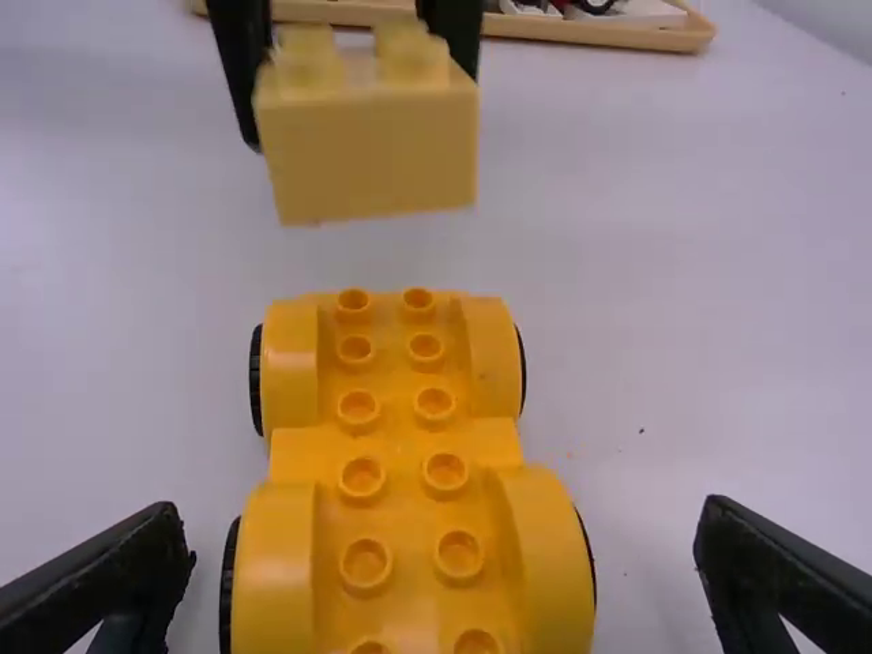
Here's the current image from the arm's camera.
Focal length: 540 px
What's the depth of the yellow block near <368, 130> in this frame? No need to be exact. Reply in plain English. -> The yellow block near <368, 130> is at a depth of 8 cm.
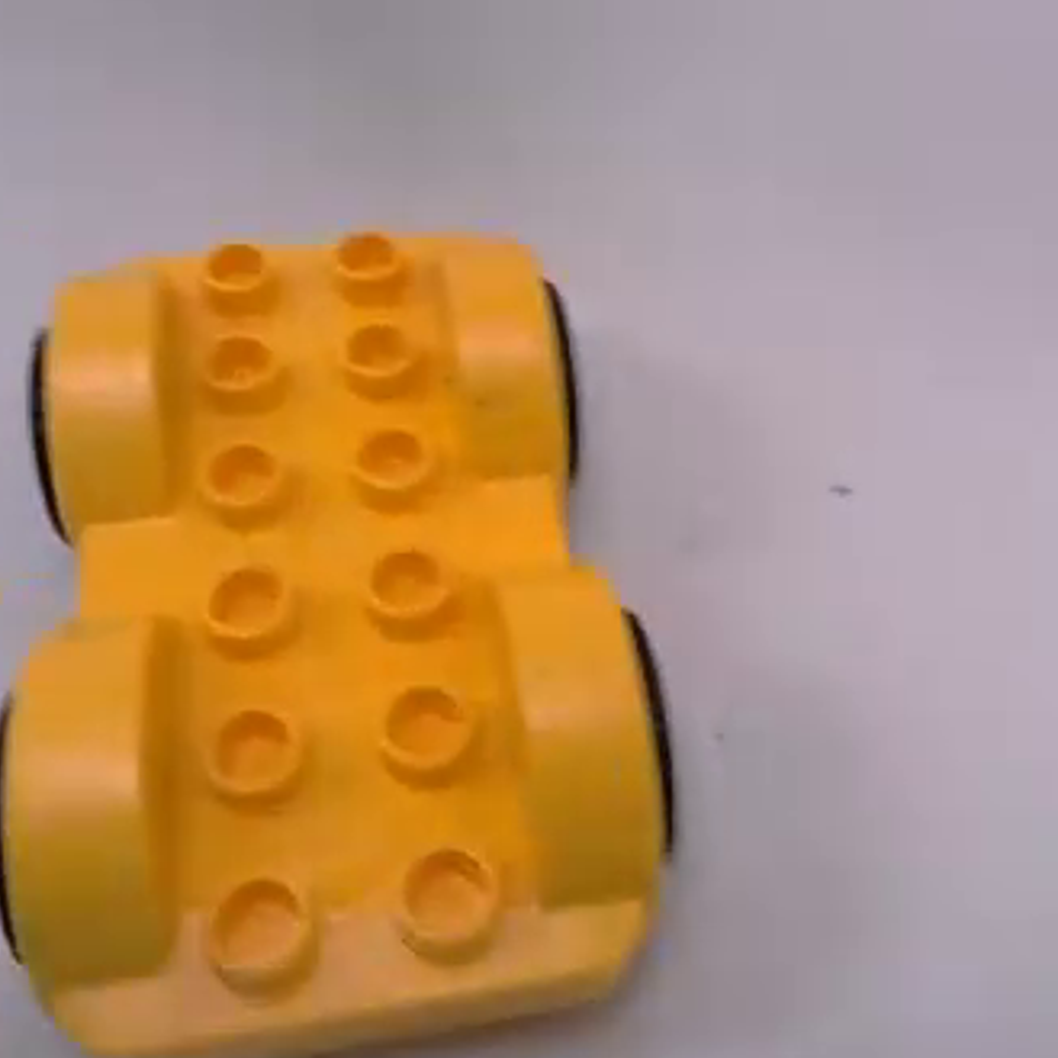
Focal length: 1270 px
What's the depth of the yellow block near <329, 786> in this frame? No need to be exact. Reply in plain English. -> The yellow block near <329, 786> is at a depth of 12 cm.
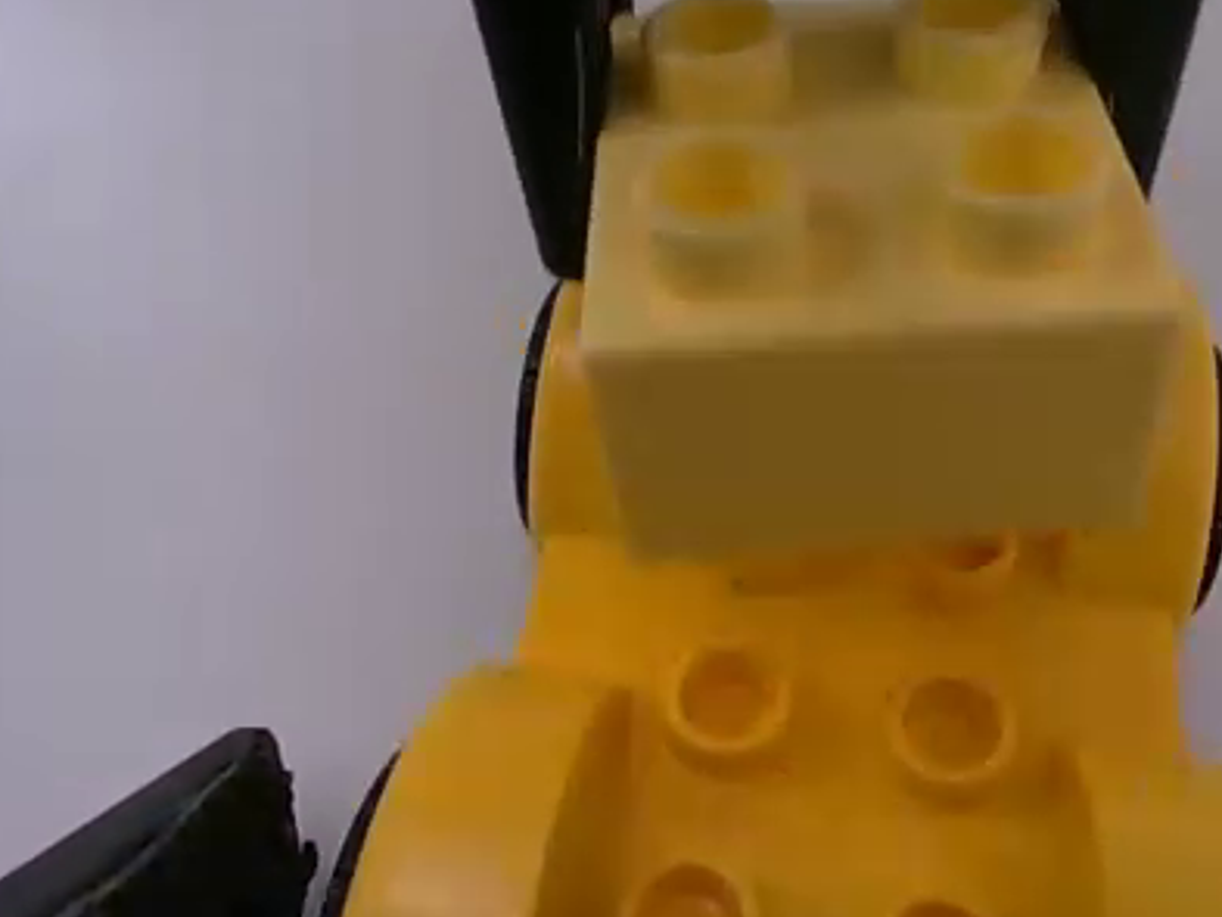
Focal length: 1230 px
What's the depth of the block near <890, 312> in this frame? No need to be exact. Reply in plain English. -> The block near <890, 312> is at a depth of 7 cm.
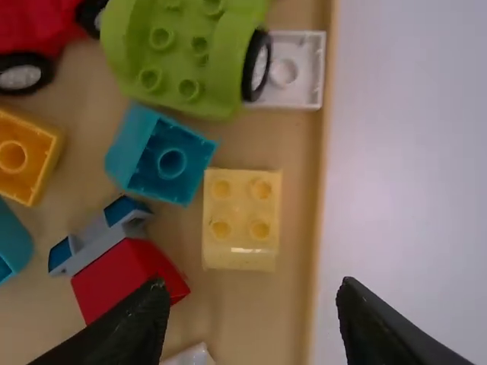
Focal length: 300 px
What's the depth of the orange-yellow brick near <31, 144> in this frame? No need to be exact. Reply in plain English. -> The orange-yellow brick near <31, 144> is at a depth of 12 cm.
